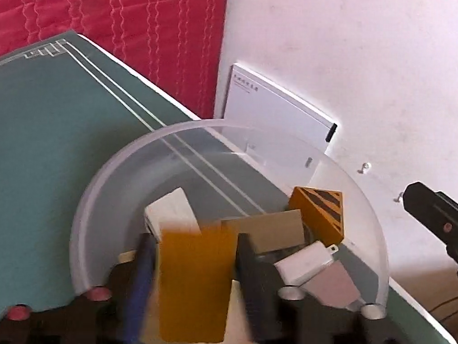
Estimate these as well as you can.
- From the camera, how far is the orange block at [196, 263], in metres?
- 0.097m
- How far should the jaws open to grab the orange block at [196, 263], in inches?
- 1.1in
